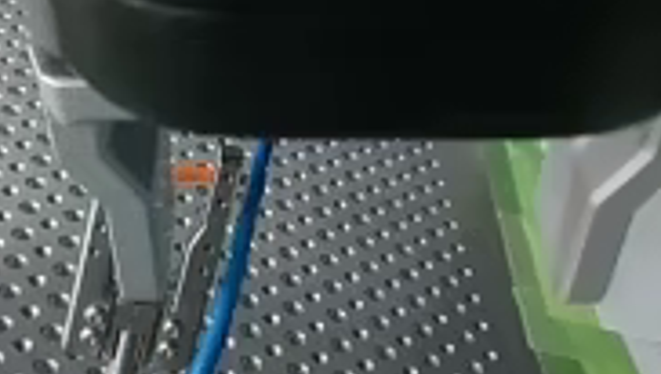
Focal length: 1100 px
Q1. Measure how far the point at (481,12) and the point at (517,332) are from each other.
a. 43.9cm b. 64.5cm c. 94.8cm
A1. a. 43.9cm

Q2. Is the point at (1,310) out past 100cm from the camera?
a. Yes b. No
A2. b. No

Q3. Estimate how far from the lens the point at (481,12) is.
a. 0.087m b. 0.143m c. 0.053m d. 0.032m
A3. a. 0.087m

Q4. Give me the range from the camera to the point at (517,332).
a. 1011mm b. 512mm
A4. b. 512mm

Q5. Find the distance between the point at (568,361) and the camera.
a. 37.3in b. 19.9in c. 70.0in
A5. b. 19.9in

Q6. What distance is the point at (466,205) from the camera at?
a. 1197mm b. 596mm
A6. b. 596mm

